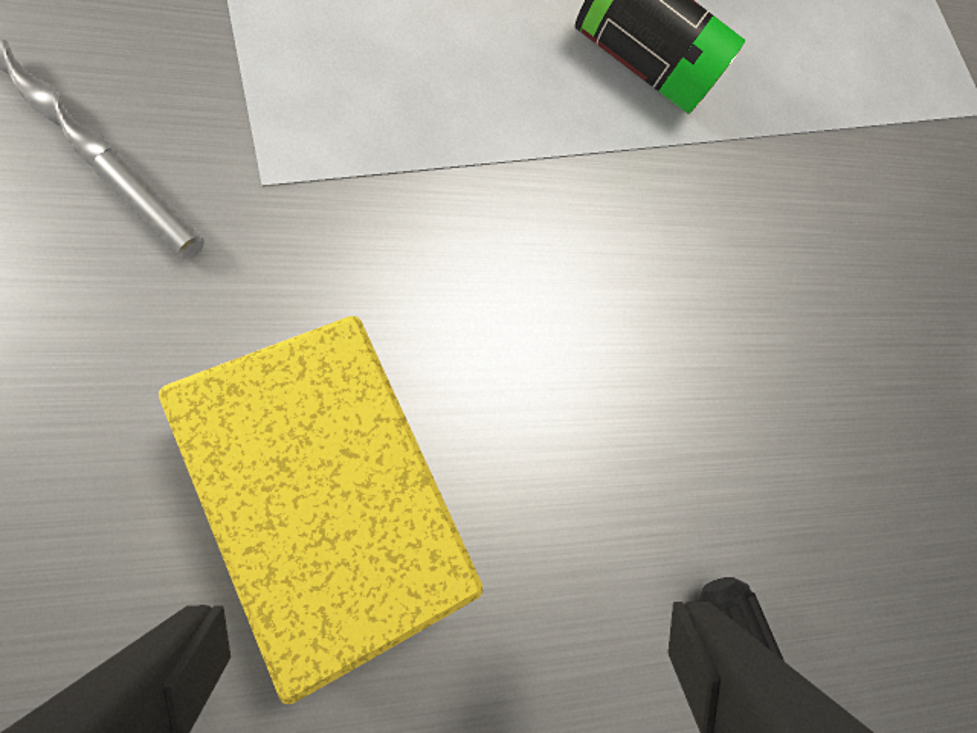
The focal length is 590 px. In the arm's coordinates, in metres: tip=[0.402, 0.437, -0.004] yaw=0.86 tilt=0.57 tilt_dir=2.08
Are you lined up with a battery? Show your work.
Battery: at (663, 43)
Where the gripper would land: (428, 604)
Gap right in the image ≈ 0.089 m
Gap up in the image ≈ 0.200 m
Image right, in the arm's axes = (cos(yaw), sin(yaw)) = (cos(0.86), sin(0.86)) = (0.652, 0.758)
Image up, in the arm's axes = (-sin(yaw), cos(yaw)) = (-0.758, 0.652)
Move = gap right × image right + gap up × image up = 0.089 × (0.652, 0.758) + 0.200 × (-0.758, 0.652) = (-0.094, 0.198) m
Goal = tip + move = (0.402, 0.437) + (-0.094, 0.198) = (0.308, 0.635) m
Length of the move = √((-0.094)² + 0.198²) = 0.219 m
Lined up (within 0.02 m)? 0.219 ≥ 0.02, so no
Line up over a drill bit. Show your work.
Drill bit: at (106, 161)
Where the gripper would land: (428, 604)
Gap right in the image ≈ -0.103 m
Gap up in the image ≈ 0.133 m
Image right, in the arm's axes = (cos(yaw), sin(yaw)) = (cos(0.86), sin(0.86)) = (0.652, 0.758)
Image up, in the arm's axes = (-sin(yaw), cos(yaw)) = (-0.758, 0.652)
Move = gap right × image right + gap up × image up = -0.103 × (0.652, 0.758) + 0.133 × (-0.758, 0.652) = (-0.168, 0.009) m
Goal = tip + move = (0.402, 0.437) + (-0.168, 0.009) = (0.234, 0.446) m
Length of the move = √((-0.168)² + 0.009²) = 0.168 m
Lined up before moving (within 0.02 m)? 0.168 ≥ 0.02, so no
